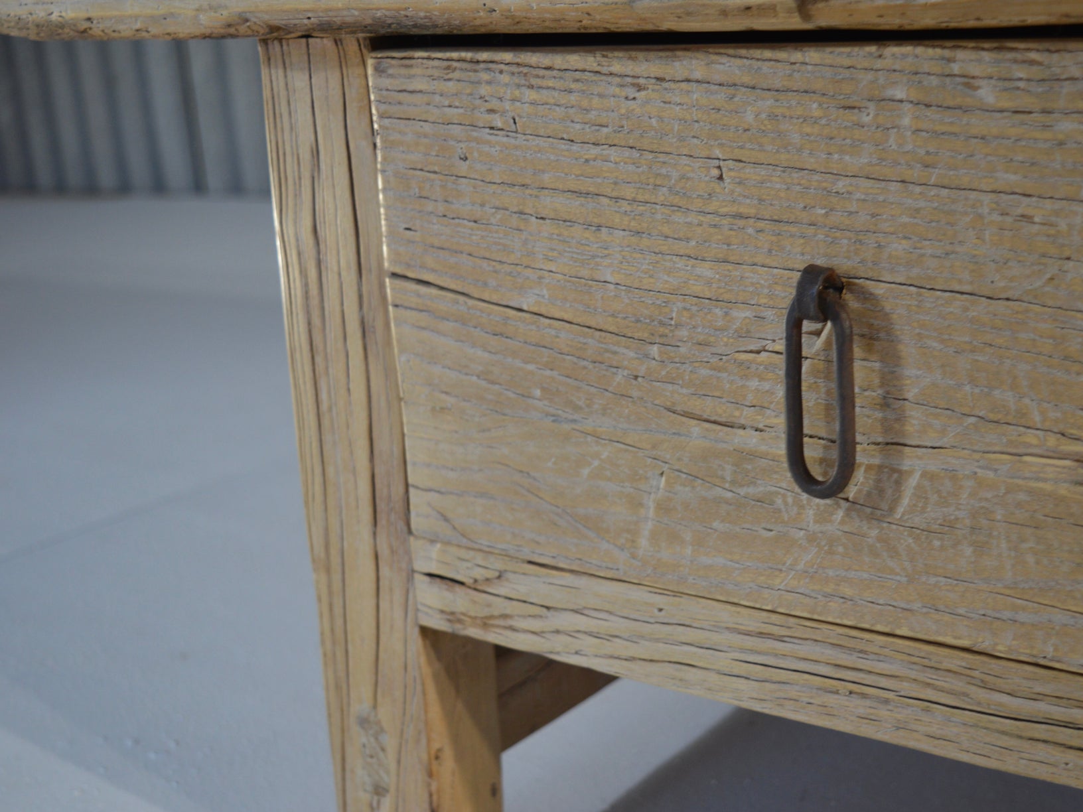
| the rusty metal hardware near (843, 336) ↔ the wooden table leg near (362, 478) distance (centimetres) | 22.9 |
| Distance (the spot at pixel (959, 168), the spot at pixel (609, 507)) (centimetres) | 18.2 |
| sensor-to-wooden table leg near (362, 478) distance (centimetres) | 69.2 |
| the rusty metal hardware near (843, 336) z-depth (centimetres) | 55.7 |
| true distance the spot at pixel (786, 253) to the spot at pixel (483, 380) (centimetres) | 13.5 |
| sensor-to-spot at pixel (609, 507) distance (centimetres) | 63.1 |
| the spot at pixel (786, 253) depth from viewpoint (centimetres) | 57.3 |
